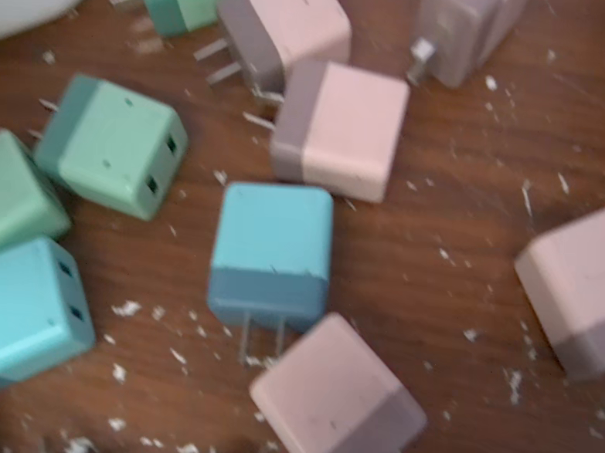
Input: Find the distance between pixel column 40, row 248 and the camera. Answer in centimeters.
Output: 20 centimeters.
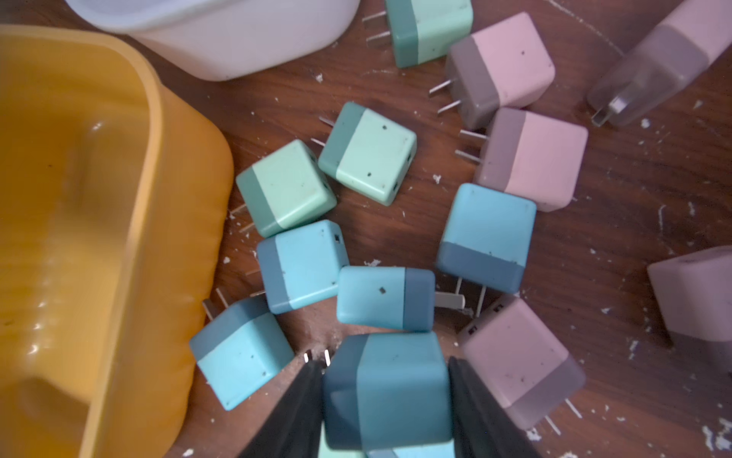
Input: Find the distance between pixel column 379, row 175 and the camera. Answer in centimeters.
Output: 15 centimeters.
